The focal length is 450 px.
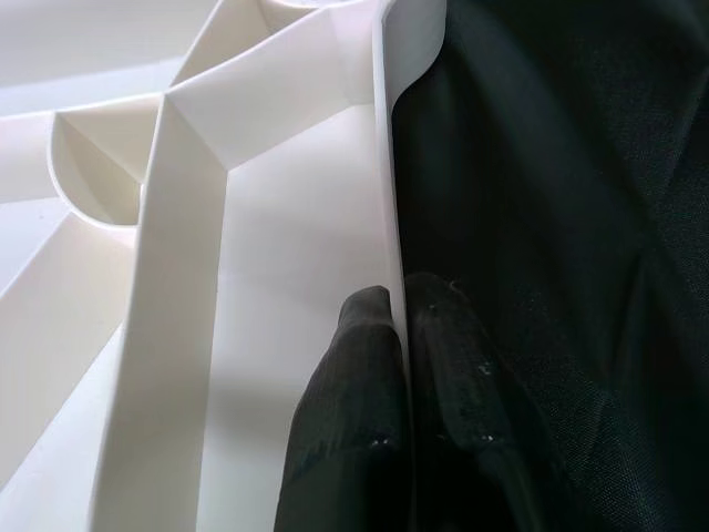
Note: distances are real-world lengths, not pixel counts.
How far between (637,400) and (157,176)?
0.408 feet

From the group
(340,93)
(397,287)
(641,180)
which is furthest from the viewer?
(340,93)

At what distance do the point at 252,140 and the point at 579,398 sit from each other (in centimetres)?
11.9

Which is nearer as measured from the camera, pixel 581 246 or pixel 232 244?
pixel 581 246

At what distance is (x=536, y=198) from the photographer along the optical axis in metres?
0.112

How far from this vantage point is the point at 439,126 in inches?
5.06

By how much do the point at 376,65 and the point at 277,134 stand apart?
0.055 metres

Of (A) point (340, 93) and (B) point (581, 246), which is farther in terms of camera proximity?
(A) point (340, 93)

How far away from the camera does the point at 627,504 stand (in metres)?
0.080

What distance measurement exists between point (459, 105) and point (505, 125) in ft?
0.048

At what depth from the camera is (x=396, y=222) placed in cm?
9.3

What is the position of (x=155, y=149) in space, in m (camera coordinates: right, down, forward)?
(-0.055, -0.031, 0.124)

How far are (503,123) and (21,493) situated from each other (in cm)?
16.0

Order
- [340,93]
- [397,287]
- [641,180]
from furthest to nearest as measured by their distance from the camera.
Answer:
1. [340,93]
2. [641,180]
3. [397,287]

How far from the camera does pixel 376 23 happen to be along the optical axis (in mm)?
97

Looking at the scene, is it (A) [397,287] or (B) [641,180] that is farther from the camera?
(B) [641,180]

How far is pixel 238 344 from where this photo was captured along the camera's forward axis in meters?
0.122

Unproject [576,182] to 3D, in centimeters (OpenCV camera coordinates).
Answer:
(5.4, -2.0, 11.1)

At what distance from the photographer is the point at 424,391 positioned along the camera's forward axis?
0.208 feet

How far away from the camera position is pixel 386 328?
70 millimetres

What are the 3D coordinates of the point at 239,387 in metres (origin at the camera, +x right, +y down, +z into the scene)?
(-0.030, 0.032, 0.116)

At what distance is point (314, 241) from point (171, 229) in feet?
0.128

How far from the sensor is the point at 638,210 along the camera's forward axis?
0.339 ft
